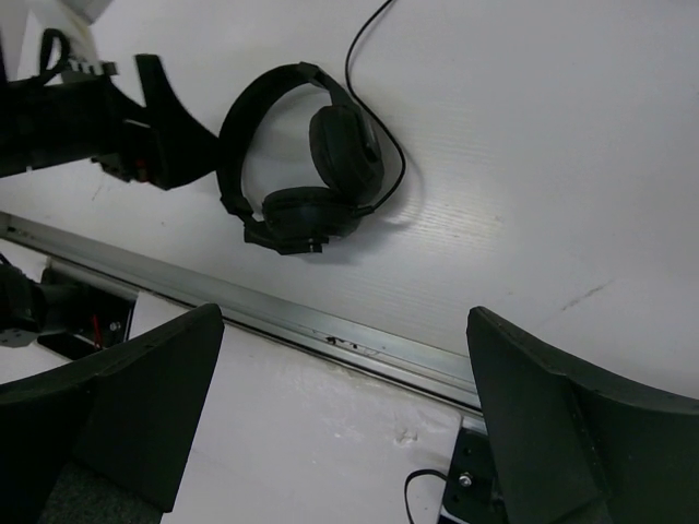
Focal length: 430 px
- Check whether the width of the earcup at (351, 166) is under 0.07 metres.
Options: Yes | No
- Yes
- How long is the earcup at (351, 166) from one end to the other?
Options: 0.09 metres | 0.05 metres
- 0.09 metres
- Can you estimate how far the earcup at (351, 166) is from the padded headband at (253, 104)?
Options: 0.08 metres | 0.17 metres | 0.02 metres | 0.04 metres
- 0.17 metres
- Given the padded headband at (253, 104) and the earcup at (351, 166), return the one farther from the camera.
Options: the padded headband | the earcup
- the padded headband
